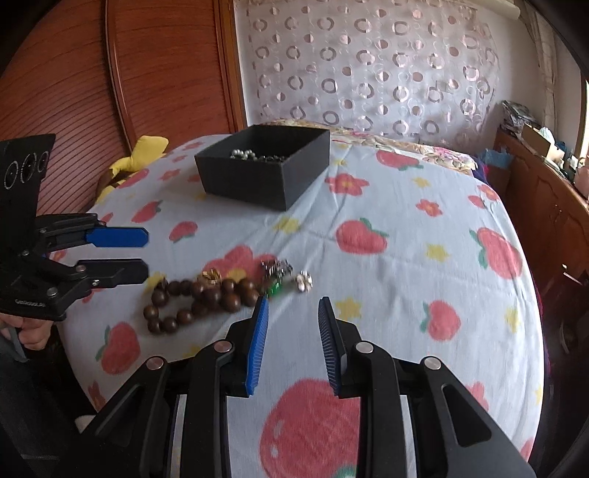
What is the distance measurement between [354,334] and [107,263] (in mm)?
150

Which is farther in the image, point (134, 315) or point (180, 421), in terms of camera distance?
point (134, 315)

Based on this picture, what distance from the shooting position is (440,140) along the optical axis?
60.73 inches

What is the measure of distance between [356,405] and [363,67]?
215.0 centimetres

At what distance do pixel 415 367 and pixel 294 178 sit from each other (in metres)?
0.204

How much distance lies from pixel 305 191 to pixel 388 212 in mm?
101

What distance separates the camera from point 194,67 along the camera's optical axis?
32.02 inches

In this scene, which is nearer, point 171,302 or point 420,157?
point 171,302

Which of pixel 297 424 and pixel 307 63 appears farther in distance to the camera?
pixel 307 63

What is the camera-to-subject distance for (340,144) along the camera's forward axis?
380 millimetres

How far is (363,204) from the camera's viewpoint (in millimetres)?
241

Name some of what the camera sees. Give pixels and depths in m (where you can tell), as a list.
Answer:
- gold ring (210,276)
- black box (265,176): 0.214 m
- curtain (368,66): 1.375 m
- bed (405,257): 0.183 m

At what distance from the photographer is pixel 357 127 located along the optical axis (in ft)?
5.988

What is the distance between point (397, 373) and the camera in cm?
6.8

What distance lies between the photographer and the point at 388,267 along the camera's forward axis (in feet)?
0.581

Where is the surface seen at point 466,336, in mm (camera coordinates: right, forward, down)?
(129, 124, 66)

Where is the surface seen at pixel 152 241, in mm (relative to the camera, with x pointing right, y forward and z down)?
(-159, 222, -8)

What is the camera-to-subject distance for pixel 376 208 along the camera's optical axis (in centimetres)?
23.6
